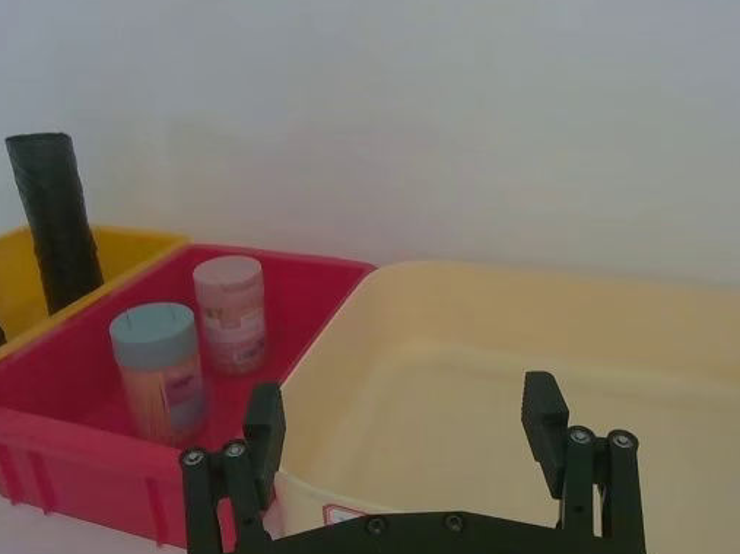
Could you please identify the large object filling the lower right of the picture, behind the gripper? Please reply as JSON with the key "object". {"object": "cream plastic tub"}
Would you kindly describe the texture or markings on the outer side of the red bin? The outer side of the red bin has raised vertical ribs.
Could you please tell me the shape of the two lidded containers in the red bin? Upright cylinders
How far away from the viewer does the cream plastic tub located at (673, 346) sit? 40.0 centimeters
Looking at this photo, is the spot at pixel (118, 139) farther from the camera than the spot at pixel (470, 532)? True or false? true
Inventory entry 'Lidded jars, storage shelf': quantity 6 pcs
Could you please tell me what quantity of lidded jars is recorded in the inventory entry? 6 pcs
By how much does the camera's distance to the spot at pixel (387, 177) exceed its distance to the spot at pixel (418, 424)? 10.1 centimeters
